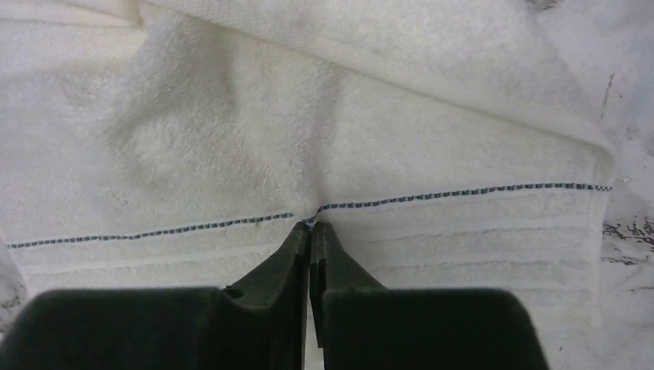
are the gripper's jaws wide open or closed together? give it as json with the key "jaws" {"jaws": "closed together"}
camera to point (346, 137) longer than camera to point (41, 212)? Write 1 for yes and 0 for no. 0
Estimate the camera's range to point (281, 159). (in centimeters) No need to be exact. Approximately 14 cm.
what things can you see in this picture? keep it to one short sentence there's a white towel with a dark stripe, a white surface with dark marks under it, and the black gripper jaws.
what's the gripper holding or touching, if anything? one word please towel
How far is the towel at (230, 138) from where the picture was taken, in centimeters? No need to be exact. Approximately 14 cm.
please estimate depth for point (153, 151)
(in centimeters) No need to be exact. Approximately 14 cm.
